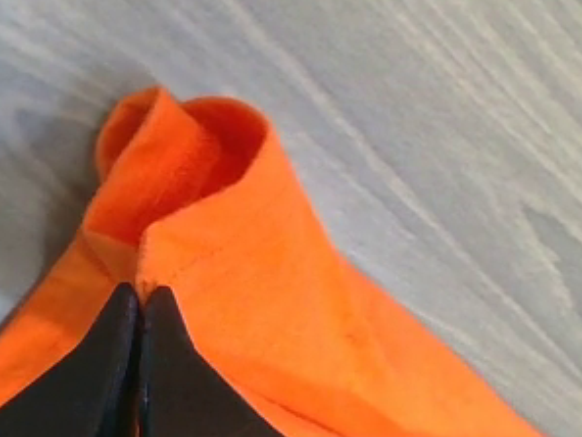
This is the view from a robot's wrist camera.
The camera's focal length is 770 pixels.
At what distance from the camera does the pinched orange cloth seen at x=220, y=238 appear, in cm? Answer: 17.5 cm
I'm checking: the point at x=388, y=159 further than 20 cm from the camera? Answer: yes
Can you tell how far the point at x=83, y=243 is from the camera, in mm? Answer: 188 mm
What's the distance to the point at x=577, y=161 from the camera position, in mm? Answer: 297 mm
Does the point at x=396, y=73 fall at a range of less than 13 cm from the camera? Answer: no
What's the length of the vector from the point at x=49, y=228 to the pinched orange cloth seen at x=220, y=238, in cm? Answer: 4.7 cm
